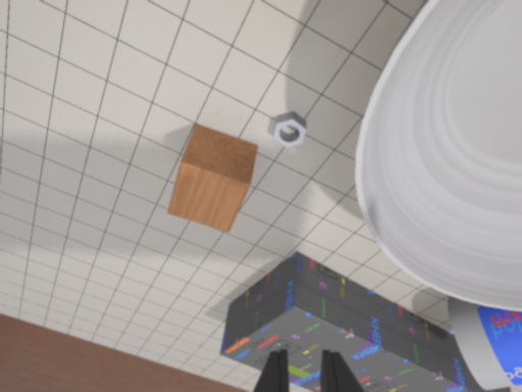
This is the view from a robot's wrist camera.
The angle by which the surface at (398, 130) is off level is 50°.
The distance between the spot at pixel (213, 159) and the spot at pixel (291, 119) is 0.036 m.
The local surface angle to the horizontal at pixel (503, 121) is 0°.
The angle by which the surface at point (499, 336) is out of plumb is 30°.
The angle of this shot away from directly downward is 44°.
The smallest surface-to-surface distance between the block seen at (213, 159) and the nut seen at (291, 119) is 0.011 m.
